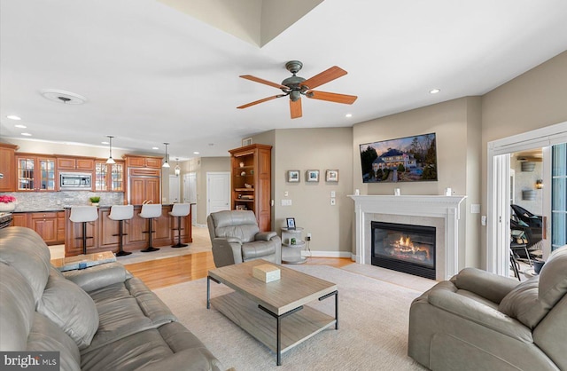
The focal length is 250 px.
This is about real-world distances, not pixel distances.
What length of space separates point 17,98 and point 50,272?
10.4ft

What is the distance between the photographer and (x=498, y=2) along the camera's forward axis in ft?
5.71

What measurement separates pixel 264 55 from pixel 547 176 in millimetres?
3220

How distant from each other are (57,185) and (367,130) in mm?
7812

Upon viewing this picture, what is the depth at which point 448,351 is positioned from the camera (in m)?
1.73

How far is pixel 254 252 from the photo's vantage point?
3812 mm

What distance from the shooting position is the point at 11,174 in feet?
19.5

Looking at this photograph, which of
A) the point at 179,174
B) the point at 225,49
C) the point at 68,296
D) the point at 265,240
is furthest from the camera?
the point at 179,174

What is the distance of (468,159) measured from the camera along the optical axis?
3492 millimetres

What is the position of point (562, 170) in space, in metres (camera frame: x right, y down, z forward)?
(2.88, -0.15, 2.61)

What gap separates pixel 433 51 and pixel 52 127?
257 inches

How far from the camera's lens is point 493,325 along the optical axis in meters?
1.54

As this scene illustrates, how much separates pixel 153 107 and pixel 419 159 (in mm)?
4196

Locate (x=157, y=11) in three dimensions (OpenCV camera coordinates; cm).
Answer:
(-89, -122, 178)

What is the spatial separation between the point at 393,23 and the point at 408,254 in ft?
11.6

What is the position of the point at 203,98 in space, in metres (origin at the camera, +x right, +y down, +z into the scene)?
(-1.12, -1.21, 3.54)

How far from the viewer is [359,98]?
3.55 m

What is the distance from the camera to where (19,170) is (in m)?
6.18

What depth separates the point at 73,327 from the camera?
54.6 inches

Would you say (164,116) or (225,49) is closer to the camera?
(225,49)

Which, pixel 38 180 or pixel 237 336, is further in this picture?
pixel 38 180

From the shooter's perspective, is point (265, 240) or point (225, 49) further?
point (265, 240)

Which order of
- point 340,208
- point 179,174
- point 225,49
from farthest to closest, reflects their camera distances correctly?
point 179,174 → point 340,208 → point 225,49
